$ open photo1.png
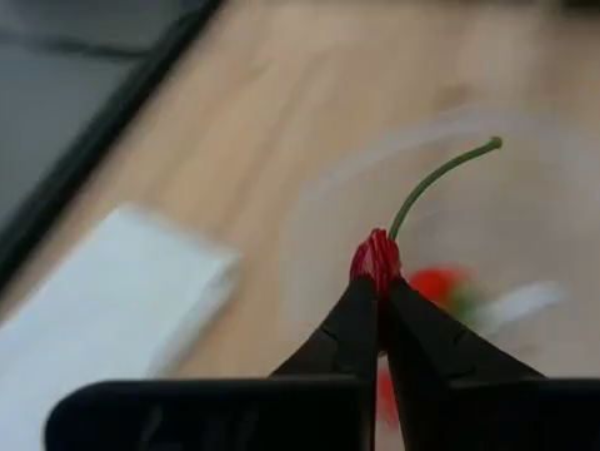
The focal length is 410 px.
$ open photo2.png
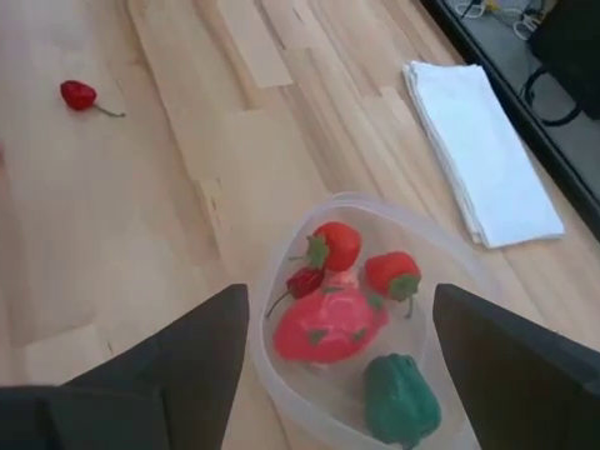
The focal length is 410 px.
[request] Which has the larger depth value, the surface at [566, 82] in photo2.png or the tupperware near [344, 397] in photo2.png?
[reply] The surface at [566, 82] in photo2.png.
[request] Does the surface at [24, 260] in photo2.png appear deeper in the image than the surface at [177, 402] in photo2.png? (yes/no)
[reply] Yes.
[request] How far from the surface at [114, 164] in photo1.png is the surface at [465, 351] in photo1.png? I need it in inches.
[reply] 13.2 inches.
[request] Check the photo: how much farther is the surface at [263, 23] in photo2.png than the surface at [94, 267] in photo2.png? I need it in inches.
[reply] 6.6 inches.
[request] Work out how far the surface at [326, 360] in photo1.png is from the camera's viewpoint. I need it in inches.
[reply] 2.5 inches.
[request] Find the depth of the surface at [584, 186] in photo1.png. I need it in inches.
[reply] 9.4 inches.
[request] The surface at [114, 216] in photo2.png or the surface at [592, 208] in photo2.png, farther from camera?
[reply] The surface at [592, 208] in photo2.png.
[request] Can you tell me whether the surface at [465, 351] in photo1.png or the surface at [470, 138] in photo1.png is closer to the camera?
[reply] The surface at [465, 351] in photo1.png.
